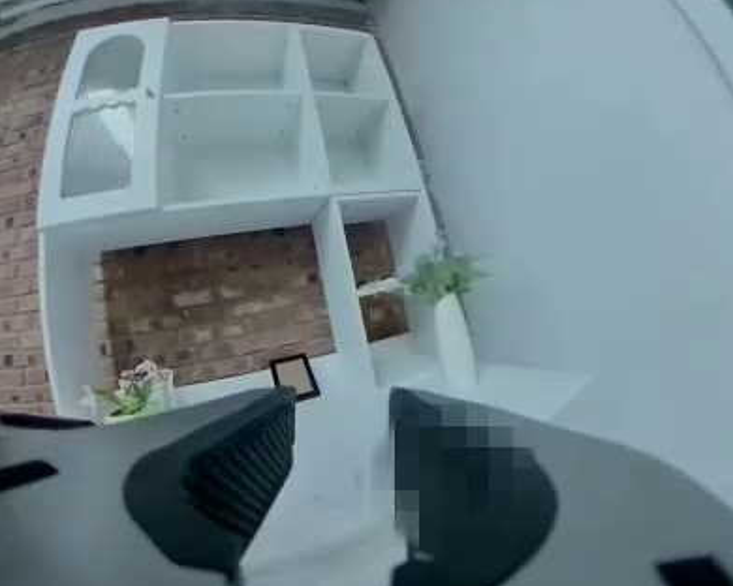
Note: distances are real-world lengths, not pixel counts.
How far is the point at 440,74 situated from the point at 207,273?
1.13m

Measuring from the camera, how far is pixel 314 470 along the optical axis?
0.41 m

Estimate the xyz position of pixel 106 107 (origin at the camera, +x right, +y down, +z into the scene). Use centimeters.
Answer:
(-63.0, -43.4, 43.0)

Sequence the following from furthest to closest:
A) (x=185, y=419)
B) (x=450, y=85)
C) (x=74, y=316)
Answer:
(x=450, y=85), (x=74, y=316), (x=185, y=419)

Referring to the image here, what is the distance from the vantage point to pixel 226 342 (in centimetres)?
81.4

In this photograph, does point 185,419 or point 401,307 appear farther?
point 401,307

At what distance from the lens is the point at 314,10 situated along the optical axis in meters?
1.03

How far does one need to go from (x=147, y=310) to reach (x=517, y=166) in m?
1.21

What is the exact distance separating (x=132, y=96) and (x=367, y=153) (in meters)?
0.77

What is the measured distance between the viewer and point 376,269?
1031 mm

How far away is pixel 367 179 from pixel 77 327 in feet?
3.29

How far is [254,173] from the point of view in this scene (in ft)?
2.67

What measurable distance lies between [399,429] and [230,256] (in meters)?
0.87

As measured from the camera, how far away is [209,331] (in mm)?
795

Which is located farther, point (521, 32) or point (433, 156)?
point (433, 156)

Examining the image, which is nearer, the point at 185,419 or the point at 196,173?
the point at 185,419

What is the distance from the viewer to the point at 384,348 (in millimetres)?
928

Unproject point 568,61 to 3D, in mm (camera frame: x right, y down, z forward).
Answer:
(557, -580, 522)

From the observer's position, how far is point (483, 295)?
1.00 m

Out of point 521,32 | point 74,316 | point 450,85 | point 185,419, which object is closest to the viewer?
point 185,419

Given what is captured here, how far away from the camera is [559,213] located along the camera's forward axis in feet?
2.28

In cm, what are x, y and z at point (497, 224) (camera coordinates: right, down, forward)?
(43.6, -21.7, 89.0)

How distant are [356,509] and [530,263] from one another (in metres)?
0.79
